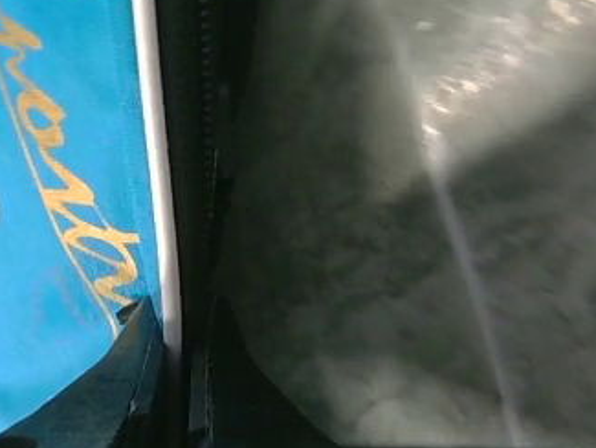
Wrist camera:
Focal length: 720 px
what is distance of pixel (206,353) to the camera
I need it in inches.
The camera is 4.2 in from pixel (206,353).
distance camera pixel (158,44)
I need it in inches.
Roughly 4.3 in.
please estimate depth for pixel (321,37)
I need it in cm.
11.7 cm from the camera.
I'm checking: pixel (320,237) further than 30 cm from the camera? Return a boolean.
false
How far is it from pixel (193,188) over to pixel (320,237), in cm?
It comes to 2.8 cm.
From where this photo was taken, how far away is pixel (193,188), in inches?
The depth is 4.7 in.
